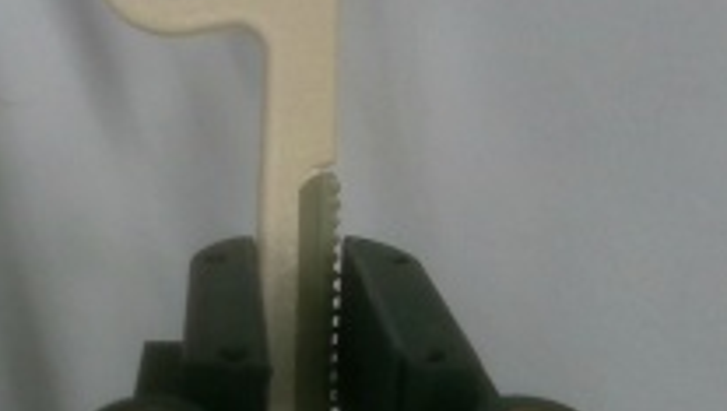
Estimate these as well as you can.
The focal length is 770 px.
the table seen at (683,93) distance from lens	17 cm
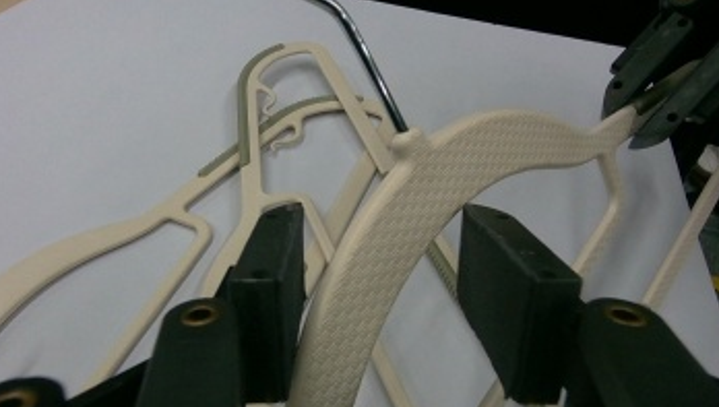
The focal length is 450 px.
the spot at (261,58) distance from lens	30 cm
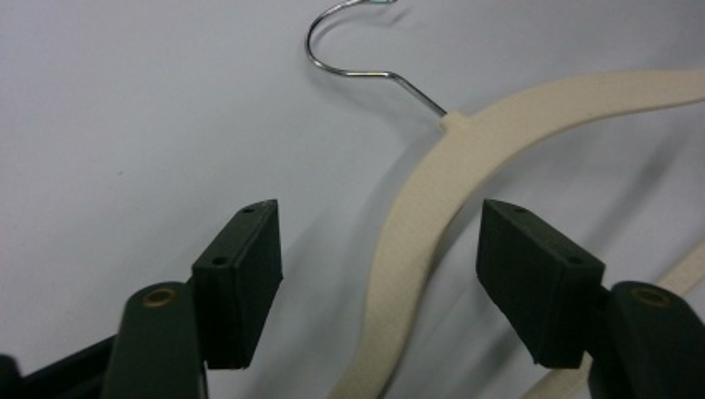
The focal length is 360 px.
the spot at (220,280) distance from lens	6 cm
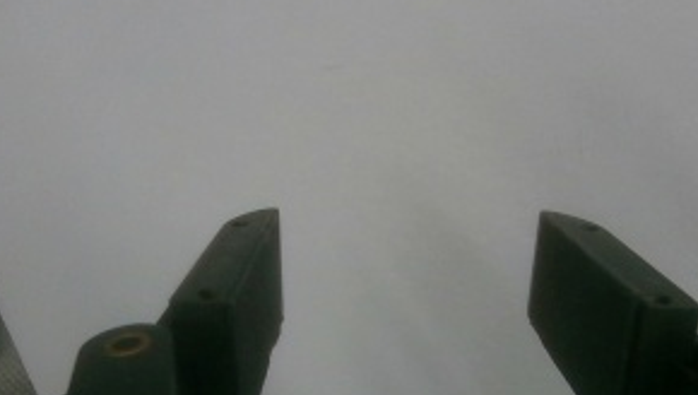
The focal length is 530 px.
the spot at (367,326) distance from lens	17 cm
